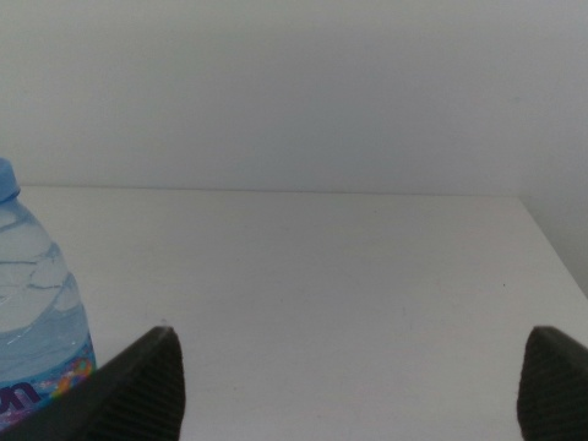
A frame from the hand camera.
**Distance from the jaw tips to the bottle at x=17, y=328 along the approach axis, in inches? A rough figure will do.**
5

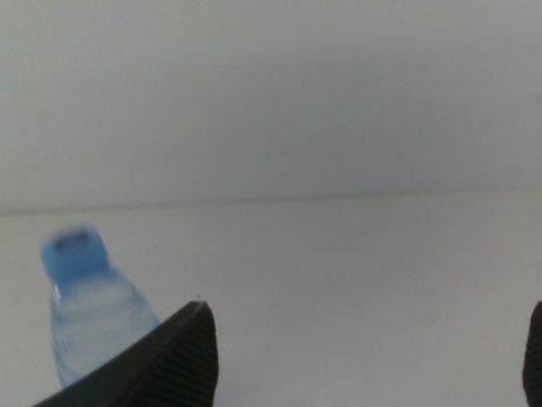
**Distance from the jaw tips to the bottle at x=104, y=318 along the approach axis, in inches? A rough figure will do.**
6

